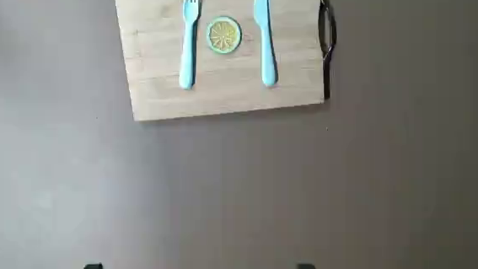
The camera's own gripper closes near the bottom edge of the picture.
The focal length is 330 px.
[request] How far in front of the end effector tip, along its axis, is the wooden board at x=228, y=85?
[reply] 0.419 m
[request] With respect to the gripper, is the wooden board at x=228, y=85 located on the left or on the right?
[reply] right
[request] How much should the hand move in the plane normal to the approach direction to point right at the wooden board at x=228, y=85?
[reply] right 0.020 m, up 0.121 m
